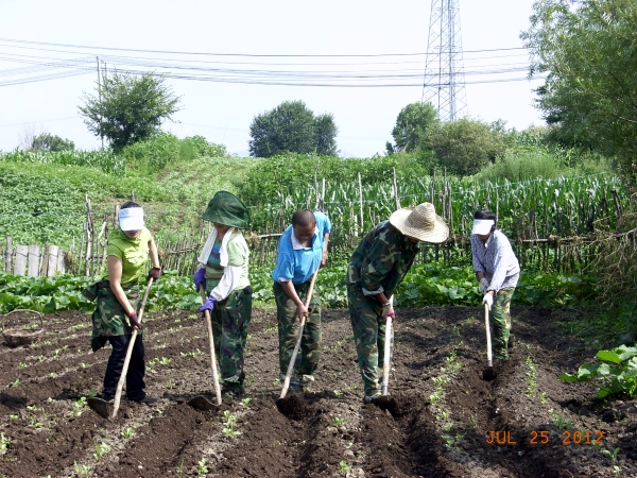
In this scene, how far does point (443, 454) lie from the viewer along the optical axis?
15.4ft

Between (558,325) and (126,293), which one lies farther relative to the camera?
(558,325)

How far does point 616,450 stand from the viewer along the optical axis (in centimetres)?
439

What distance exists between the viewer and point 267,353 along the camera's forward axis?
8227 mm

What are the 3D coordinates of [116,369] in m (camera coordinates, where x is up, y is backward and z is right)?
(-1.07, -5.92, -1.67)

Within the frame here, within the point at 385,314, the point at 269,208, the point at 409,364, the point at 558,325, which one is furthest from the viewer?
the point at 269,208

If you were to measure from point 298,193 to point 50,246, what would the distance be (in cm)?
738

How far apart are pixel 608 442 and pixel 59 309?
9.47 meters

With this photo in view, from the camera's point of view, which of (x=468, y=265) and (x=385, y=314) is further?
(x=468, y=265)

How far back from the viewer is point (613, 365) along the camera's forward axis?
5.67 meters

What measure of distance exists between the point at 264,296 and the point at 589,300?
16.9 feet

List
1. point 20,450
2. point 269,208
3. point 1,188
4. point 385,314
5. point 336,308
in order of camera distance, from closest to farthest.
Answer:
point 20,450
point 385,314
point 336,308
point 269,208
point 1,188

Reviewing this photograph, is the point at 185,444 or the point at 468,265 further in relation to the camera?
the point at 468,265

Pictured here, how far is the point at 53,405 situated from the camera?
6020mm

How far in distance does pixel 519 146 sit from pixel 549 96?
19.8 meters

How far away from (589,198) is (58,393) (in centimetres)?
1099

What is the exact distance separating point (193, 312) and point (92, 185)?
49.3ft

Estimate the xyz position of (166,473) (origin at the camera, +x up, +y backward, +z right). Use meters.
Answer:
(-1.48, -4.55, -0.96)

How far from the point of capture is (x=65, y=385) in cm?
671

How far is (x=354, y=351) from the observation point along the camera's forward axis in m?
8.24

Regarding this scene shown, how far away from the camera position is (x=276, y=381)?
22.4 ft

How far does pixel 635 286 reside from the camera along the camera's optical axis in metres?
8.95

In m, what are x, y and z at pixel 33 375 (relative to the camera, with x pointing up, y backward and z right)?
(-1.39, -7.34, -2.91)
